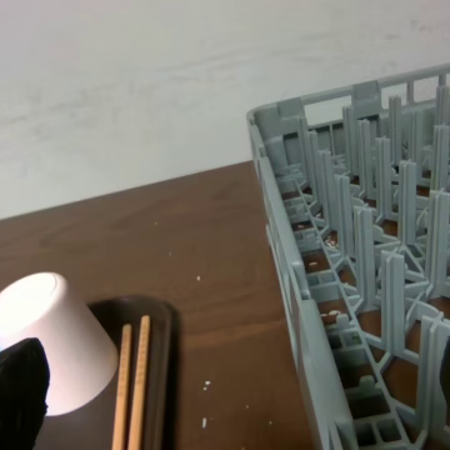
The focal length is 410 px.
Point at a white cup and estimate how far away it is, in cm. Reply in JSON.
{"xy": [36, 310], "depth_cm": 26.7}
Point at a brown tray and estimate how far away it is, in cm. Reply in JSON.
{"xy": [81, 429], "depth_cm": 27.7}
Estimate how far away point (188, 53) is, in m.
0.537
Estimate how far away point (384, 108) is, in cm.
47.4
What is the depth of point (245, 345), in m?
0.314
